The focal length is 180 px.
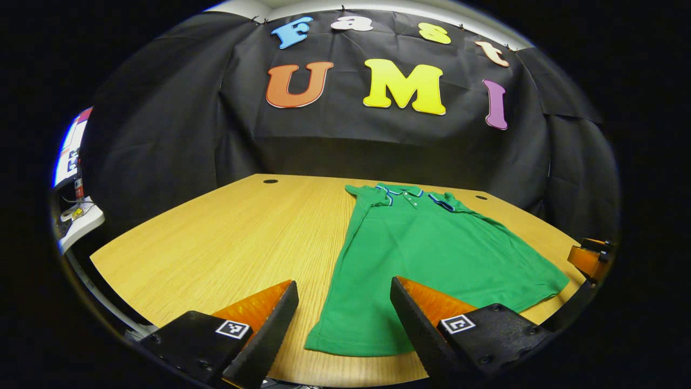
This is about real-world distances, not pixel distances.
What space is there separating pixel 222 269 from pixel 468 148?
91.3cm

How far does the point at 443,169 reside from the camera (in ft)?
2.159

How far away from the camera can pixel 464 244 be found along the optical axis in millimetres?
240

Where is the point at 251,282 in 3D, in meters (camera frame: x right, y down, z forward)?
(-0.104, 0.110, 0.155)

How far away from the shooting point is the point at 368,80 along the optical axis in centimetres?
54.0

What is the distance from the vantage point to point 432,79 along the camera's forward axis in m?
0.490

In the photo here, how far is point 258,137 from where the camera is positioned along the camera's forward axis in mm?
668

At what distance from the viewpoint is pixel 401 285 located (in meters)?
0.106

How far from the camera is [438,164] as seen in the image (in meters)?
0.650

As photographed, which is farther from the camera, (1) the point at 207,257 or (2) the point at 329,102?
(2) the point at 329,102

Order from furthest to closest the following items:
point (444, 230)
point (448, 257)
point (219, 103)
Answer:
point (219, 103)
point (444, 230)
point (448, 257)

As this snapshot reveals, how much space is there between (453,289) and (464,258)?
81mm

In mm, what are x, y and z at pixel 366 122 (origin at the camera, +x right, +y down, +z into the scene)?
(91, -328, 610)

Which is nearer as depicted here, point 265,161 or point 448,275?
point 448,275

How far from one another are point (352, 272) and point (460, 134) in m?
0.759

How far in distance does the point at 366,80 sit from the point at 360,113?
0.170 metres

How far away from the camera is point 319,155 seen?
2.248 feet
